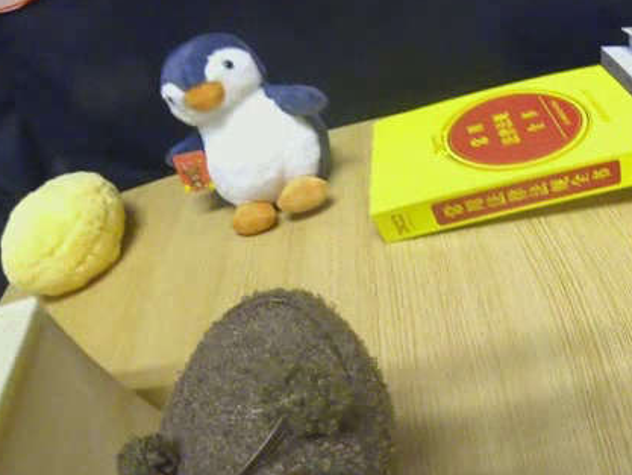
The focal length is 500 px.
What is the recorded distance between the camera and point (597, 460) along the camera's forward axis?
0.230 m

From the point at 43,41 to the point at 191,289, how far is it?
598mm

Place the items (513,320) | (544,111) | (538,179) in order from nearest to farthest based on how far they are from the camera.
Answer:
(513,320), (538,179), (544,111)

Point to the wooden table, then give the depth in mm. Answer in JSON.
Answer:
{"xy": [599, 317], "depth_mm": 306}

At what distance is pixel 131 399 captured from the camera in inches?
11.50

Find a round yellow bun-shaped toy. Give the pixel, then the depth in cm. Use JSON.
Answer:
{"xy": [62, 231], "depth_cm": 51.0}

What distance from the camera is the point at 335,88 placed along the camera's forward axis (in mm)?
698

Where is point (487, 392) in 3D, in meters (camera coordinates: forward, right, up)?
(0.296, 0.111, -0.115)

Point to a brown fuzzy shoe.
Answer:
[264,454]

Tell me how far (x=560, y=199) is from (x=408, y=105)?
1.219ft

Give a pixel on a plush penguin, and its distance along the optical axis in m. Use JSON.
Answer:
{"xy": [246, 134], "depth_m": 0.486}

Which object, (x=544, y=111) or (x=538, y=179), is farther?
(x=544, y=111)

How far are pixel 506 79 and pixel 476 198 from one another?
35.1 cm

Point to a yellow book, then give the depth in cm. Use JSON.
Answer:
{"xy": [513, 150], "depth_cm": 40.3}

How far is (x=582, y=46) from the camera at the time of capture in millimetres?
567

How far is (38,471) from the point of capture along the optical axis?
0.194m

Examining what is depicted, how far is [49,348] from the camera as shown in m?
0.238

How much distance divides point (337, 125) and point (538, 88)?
329 mm

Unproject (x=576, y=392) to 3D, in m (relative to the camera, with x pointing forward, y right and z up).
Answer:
(0.271, 0.165, -0.110)

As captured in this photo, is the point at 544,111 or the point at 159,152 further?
the point at 159,152

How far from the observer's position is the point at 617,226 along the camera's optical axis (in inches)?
14.43

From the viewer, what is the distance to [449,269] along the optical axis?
15.46 inches
